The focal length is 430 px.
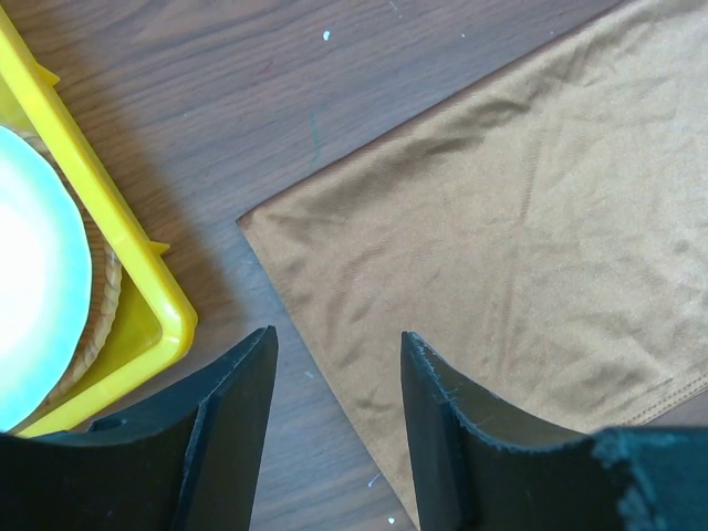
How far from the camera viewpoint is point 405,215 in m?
0.271

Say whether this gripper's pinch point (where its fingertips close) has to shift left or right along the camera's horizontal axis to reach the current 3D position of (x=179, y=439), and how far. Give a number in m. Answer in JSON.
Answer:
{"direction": "left", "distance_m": 0.020}

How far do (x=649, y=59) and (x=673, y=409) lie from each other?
0.743 feet

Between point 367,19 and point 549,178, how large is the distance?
0.155 m

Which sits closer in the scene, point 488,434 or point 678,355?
point 488,434

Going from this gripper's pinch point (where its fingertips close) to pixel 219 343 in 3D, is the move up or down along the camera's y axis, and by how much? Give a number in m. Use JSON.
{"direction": "down", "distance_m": 0.022}

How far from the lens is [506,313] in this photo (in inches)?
10.64

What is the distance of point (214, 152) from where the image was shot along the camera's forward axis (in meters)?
0.271

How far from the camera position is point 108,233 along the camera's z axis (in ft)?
0.676

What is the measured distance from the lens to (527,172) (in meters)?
0.274

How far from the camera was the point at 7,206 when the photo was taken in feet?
0.772

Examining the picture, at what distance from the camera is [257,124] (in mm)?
272

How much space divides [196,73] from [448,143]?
0.546 ft

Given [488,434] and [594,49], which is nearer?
[488,434]

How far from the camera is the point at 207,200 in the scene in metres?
0.270

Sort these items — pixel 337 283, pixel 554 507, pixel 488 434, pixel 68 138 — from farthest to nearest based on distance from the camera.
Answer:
pixel 337 283, pixel 68 138, pixel 488 434, pixel 554 507

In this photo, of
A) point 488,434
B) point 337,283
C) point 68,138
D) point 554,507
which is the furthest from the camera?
point 337,283

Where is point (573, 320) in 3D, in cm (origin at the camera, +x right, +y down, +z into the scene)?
(13.4, 3.2, 27.1)

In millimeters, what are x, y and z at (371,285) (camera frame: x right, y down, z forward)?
(6, 11, 269)

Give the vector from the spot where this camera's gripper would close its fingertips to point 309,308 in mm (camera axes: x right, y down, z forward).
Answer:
(-24, 0, 120)

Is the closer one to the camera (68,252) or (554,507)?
(554,507)

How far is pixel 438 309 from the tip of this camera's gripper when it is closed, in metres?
0.134

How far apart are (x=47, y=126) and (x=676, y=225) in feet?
1.198

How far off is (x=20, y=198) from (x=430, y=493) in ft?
0.827

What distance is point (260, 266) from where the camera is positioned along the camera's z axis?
26.9 cm

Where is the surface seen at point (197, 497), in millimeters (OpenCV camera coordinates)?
(-29, 40, 75)

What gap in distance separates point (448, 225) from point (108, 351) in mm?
225
